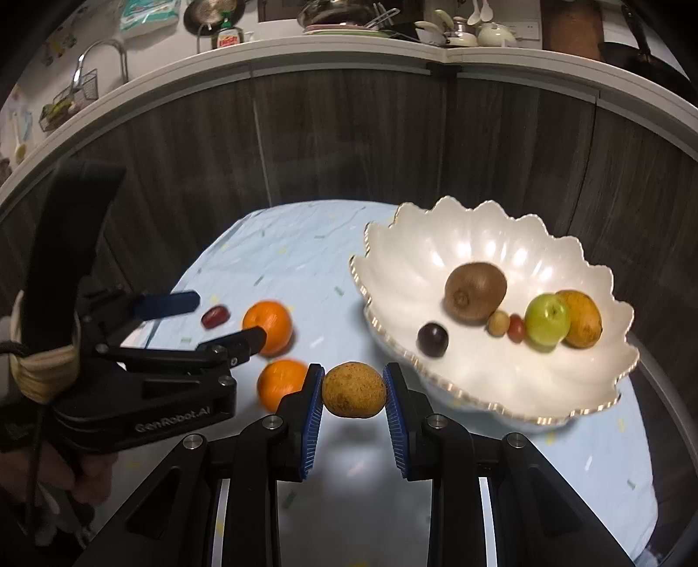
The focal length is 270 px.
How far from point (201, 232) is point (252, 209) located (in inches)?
4.94

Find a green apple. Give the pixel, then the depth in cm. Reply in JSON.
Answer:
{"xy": [548, 321], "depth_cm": 18.9}

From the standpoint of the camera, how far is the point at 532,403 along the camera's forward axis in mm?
166

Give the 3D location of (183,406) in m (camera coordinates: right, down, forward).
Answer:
(-0.066, 0.041, 0.084)

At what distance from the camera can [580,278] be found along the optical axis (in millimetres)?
228

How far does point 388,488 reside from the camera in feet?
0.48

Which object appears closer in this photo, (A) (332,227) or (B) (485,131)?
(A) (332,227)

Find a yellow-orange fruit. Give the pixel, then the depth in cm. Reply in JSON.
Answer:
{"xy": [583, 325], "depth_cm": 18.2}

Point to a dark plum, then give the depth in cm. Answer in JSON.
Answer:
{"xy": [433, 339], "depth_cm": 20.4}

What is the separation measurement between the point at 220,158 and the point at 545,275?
576mm

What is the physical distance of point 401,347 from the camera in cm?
16.2

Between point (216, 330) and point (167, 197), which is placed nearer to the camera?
point (216, 330)

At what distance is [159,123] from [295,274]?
422 mm

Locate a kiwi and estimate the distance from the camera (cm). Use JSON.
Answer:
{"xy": [476, 290], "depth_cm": 21.4}

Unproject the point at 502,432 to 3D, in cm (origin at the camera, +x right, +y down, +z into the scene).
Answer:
(11.5, 10.2, 16.6)

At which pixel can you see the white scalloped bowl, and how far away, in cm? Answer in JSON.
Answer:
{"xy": [480, 244], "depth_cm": 31.0}

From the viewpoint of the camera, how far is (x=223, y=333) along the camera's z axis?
0.25 meters

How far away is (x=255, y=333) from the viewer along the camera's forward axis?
15.9cm

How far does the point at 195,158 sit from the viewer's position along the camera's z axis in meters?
0.40

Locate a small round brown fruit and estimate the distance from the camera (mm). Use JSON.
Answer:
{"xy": [354, 389], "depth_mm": 99}

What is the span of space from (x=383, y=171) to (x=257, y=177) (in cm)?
29.0

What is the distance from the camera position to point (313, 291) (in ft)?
0.97

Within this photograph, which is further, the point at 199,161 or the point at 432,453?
the point at 199,161
